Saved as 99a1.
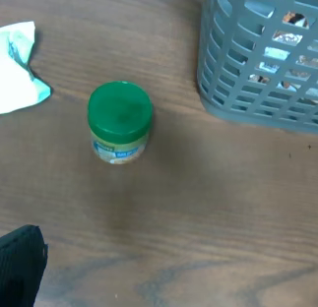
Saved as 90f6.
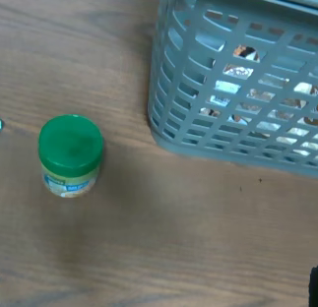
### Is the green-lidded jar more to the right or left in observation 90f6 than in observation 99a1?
Left.

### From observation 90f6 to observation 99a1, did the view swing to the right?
No.

